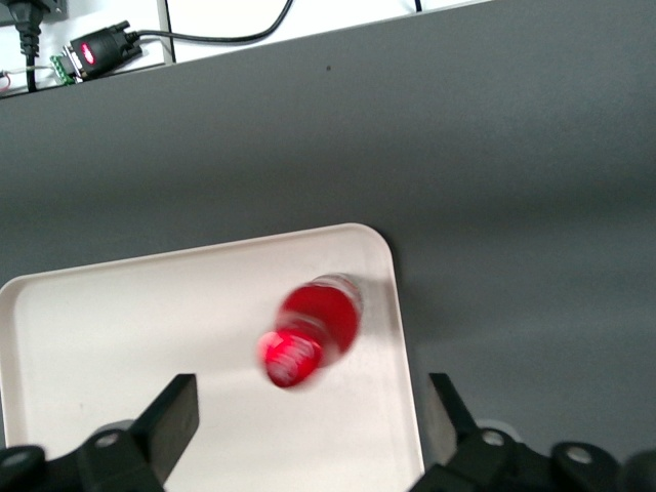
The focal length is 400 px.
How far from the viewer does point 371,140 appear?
35.3 cm

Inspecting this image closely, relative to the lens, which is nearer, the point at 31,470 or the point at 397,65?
the point at 31,470

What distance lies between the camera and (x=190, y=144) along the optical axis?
367mm

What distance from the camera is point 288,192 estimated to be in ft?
1.18

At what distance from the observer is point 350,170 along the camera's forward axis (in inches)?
13.92

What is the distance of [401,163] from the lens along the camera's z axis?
35.0cm

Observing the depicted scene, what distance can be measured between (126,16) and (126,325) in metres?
0.29

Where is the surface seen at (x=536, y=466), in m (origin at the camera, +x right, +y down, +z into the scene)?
(0.048, 0.052, 0.092)

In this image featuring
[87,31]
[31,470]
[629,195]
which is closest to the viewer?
[31,470]

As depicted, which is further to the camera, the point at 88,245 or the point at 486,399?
the point at 88,245

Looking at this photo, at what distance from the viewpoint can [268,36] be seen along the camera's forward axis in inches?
14.23

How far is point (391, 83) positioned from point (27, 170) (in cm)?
35.8

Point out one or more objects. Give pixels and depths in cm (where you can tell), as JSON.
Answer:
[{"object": "tray", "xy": [124, 338], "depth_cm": 36.9}, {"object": "bottle", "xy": [311, 330]}]

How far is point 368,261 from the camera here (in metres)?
0.35

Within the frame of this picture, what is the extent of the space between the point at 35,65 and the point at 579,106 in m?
0.50

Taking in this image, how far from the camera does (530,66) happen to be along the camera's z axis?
1.122 feet

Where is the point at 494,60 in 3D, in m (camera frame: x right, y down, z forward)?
(0.142, -0.163, 0.345)

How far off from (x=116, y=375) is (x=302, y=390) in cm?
17.8
